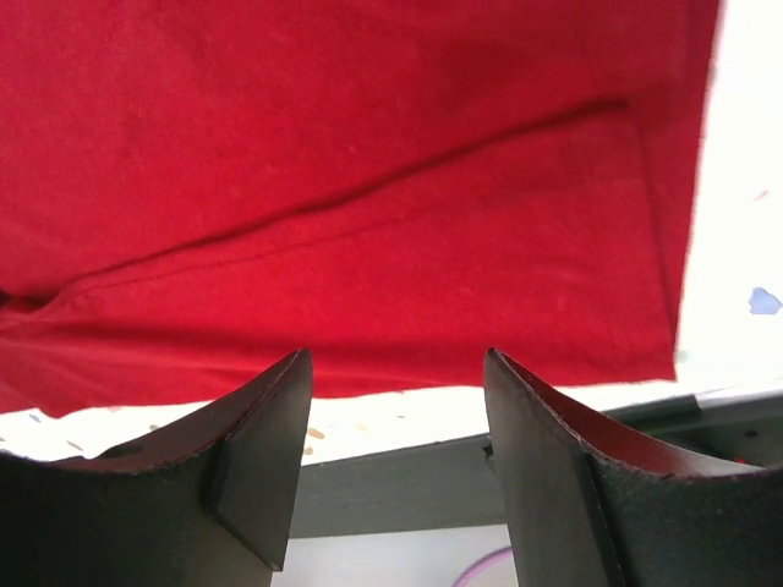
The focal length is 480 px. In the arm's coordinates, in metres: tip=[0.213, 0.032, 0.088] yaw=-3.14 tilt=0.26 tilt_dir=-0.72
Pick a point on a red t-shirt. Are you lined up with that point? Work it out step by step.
Red t-shirt: at (398, 188)
Going straight down, the gripper lands at: (435, 222)
Gap right in the image: about -0.016 m
Gap up in the image: about 0.015 m
Image right, in the arm's axes = (cos(yaw), sin(yaw)) = (cos(-3.14), sin(-3.14)) = (-1.000, -0.002)
Image up, in the arm's axes = (-sin(yaw), cos(yaw)) = (0.002, -1.000)
Move = gap right * image right + gap up * image up = -0.016 * (-1.000, -0.002) + 0.015 * (0.002, -1.000) = (0.016, -0.015) m
Target = tip + move = (0.213, 0.032) + (0.016, -0.015) = (0.229, 0.017) m
Length of the move = sqrt(0.016^2 + (-0.015)^2) = 0.022 m
Lined up (within 0.02 m)? 0.022 >= 0.02, so no
